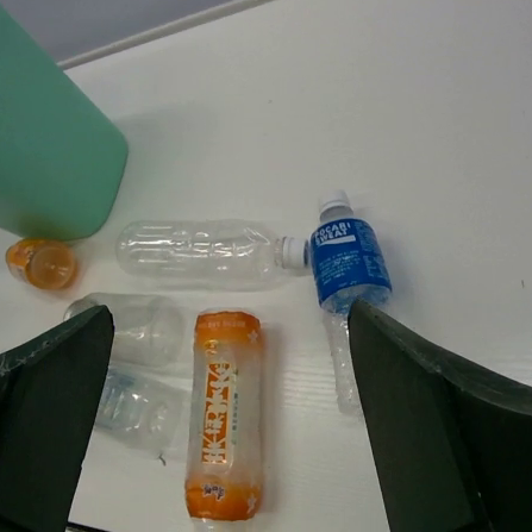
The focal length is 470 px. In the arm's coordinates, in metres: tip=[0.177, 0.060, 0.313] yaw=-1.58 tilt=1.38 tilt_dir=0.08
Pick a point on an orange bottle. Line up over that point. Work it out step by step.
Orange bottle: pixel (224, 471)
Going straight down, the gripper lands at: (402, 424)
Error right in the image ~ -0.137 m
Error up in the image ~ -0.033 m
Image right, in the arm's axes = (cos(yaw), sin(yaw)) = (cos(-1.58), sin(-1.58)) = (-0.009, -1.000)
Image up, in the arm's axes = (-sin(yaw), cos(yaw)) = (1.000, -0.009)
Move = error right * image right + error up * image up = -0.137 * (-0.009, -1.000) + (-0.033) * (1.000, -0.009) = (-0.032, 0.137) m
New position = tip + move = (0.177, 0.060) + (-0.032, 0.137) = (0.145, 0.197) m
Distance to move = sqrt((-0.032)**2 + 0.137**2) = 0.141 m
Lined up before moving (within 0.02 m)? 0.141 >= 0.02, so no
